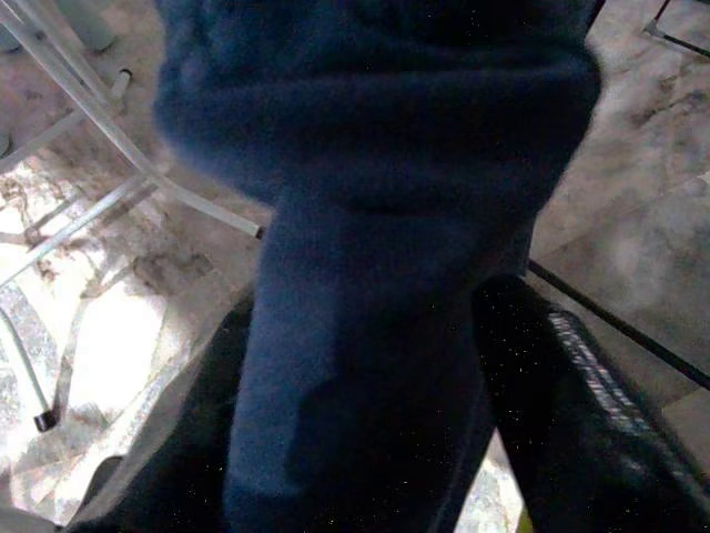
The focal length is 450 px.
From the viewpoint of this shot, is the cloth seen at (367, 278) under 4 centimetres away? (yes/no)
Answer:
no
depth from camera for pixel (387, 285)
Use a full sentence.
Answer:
Relative to the camera, pixel (387, 285) sits at a depth of 6.0 centimetres.
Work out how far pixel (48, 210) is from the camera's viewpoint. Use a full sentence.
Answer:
Pixel (48, 210) sits 87.3 centimetres from the camera.
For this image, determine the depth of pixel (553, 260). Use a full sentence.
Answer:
The range from the camera to pixel (553, 260) is 78.5 centimetres.
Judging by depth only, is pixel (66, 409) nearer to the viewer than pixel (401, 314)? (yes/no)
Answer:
no
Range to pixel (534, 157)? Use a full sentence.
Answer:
From where the picture was taken, pixel (534, 157) is about 6.4 centimetres away.
